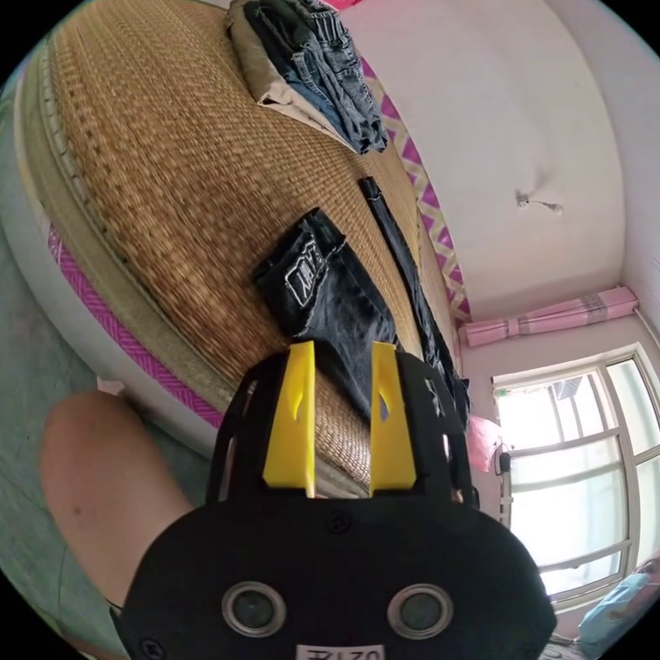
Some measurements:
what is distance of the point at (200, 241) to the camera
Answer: 14.8 cm
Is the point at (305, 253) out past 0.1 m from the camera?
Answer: yes
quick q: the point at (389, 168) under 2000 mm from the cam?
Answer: yes
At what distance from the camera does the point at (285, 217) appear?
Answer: 24.2 cm
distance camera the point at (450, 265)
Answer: 234.6 cm
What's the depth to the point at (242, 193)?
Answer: 19.3 cm
